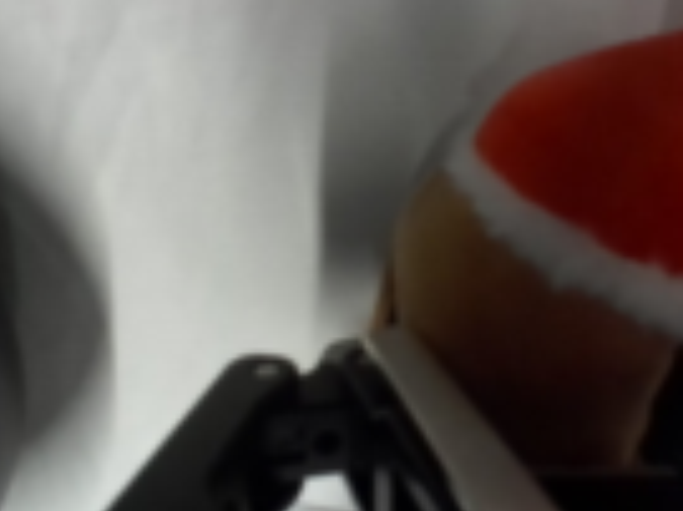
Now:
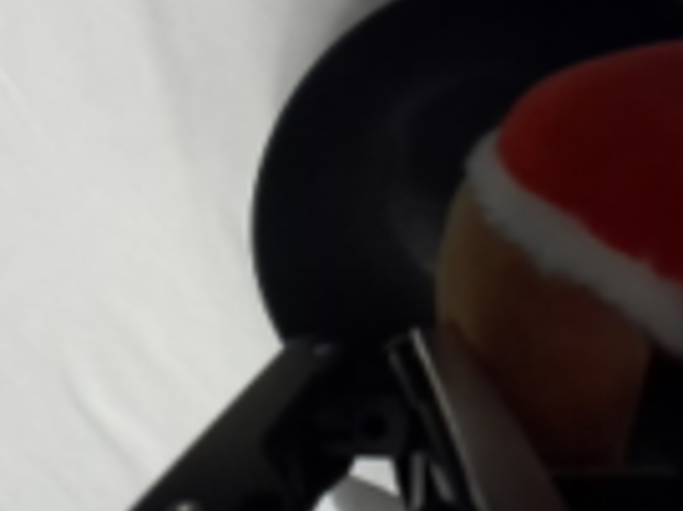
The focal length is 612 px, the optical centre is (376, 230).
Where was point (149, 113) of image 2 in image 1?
out of view
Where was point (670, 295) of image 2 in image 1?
moved
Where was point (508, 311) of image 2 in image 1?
moved
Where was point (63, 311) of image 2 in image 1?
out of view
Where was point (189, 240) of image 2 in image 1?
out of view
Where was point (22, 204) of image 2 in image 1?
out of view
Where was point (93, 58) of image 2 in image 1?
out of view
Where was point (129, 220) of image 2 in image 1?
out of view
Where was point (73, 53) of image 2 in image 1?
out of view
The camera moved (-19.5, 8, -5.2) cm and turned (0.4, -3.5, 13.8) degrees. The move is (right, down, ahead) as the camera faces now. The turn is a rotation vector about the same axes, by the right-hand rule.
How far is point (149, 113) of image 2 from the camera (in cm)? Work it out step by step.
Match in image 1: out of view, so can't triangulate
Depth by eye ~ 25.9 cm
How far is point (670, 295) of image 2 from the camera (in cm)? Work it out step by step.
Match in image 1: it moved, so can't triangulate
Depth by eye ~ 10.8 cm
